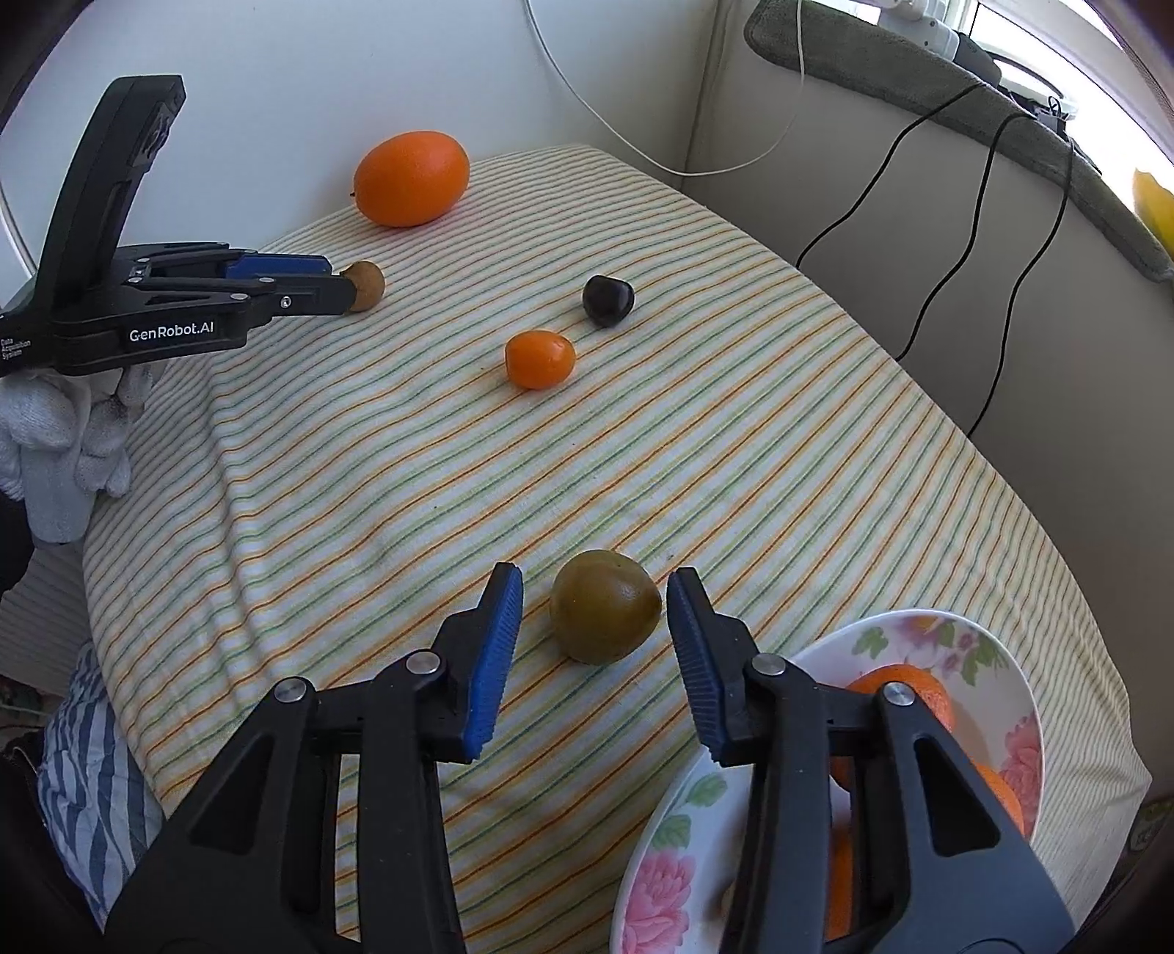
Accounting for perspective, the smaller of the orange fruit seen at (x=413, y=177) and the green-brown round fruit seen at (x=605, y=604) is the green-brown round fruit.
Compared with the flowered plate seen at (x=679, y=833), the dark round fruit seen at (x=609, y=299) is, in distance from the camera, farther.
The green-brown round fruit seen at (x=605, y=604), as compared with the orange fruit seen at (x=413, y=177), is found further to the right in the image.
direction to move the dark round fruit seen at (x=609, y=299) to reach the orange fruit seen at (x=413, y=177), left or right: left
